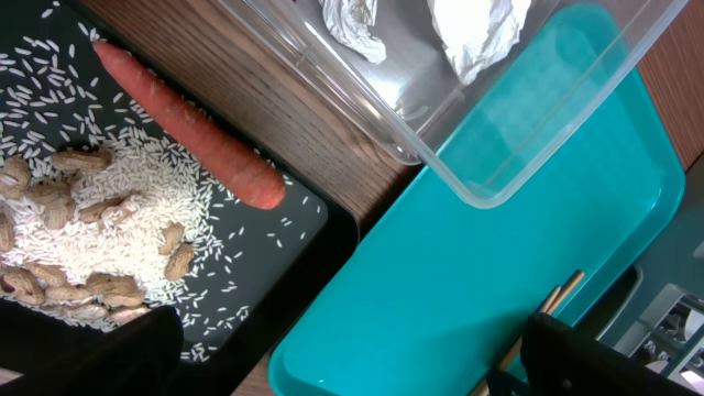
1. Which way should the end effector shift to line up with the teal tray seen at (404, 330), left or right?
Right
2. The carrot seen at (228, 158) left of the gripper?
Yes
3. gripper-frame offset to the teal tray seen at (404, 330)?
Right by 4.9 centimetres; down by 19.0 centimetres; forward by 18.0 centimetres
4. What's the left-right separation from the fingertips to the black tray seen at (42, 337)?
Left by 19.8 centimetres
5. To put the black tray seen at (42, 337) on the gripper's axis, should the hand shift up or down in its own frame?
Down
